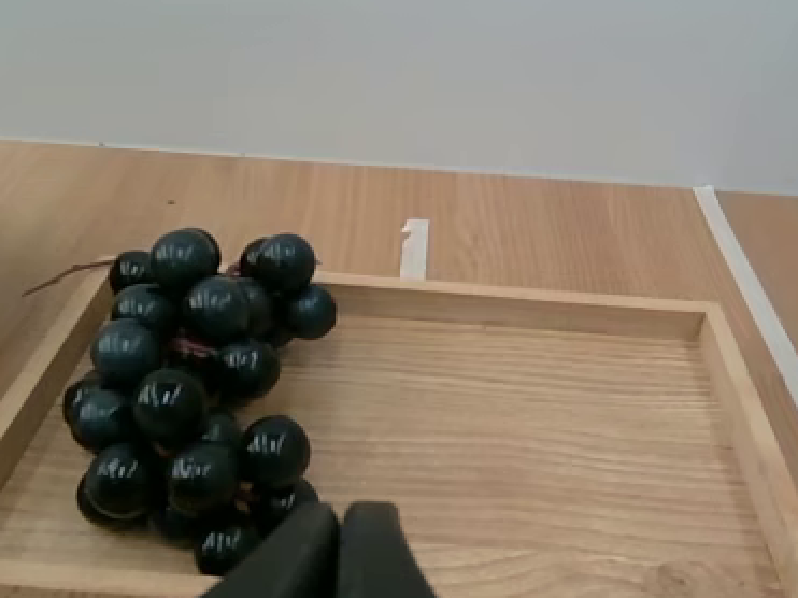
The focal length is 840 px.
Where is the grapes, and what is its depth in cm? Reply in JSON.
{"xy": [192, 390], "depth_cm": 23.6}
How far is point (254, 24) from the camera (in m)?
0.440
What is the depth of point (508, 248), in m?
0.421
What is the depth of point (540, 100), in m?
0.462
